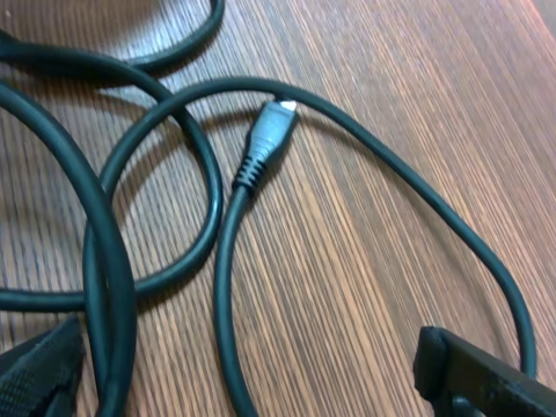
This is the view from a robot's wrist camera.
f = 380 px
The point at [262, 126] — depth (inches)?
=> That's 5.4 inches.
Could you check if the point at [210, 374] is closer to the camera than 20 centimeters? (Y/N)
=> Y.
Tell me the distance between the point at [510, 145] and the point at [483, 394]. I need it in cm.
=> It's about 17.5 centimeters.
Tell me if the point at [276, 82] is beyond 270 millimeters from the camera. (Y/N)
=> N.
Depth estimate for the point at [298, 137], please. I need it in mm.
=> The camera is 152 millimeters from the point at [298, 137].
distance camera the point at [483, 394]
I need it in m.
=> Somewhere near 0.073 meters.
